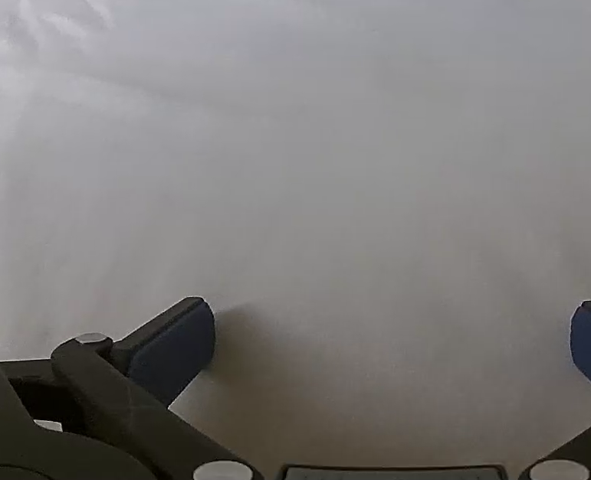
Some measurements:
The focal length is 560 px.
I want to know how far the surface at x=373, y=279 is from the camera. 16.3 centimeters
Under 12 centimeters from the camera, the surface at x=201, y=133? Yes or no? No
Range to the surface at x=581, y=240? 16.2 centimeters
